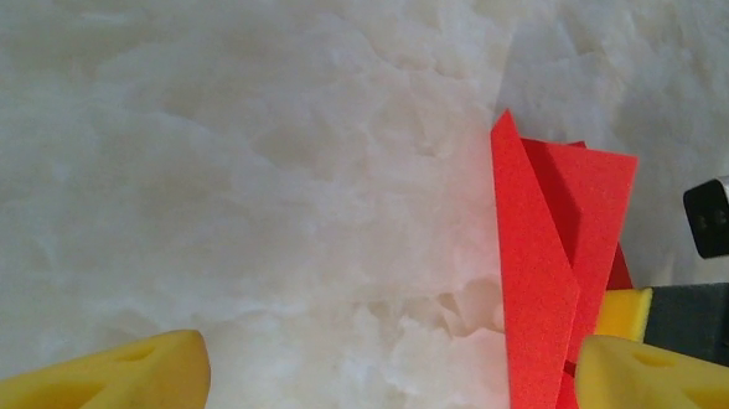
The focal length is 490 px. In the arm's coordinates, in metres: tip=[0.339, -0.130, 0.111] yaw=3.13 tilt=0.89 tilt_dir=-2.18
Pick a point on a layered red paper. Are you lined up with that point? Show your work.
Layered red paper: pixel (563, 195)
Going straight down, the gripper lands at: (234, 330)
Error right in the picture ≈ 0.135 m
Error up in the picture ≈ 0.059 m
Picture right, in the arm's axes = (cos(yaw), sin(yaw)) = (cos(3.13), sin(3.13)) = (-1.000, 0.012)
Picture up, in the arm's axes = (-sin(yaw), cos(yaw)) = (-0.012, -1.000)
Move = error right × picture right + error up × picture up = 0.135 × (-1.000, 0.012) + 0.059 × (-0.012, -1.000) = (-0.136, -0.057) m
New position = tip + move = (0.339, -0.130) + (-0.136, -0.057) = (0.203, -0.187) m
Length of the move = √((-0.136)² + (-0.057)²) = 0.147 m
Lined up (within 0.02 m)? 0.147 ≥ 0.02, so no
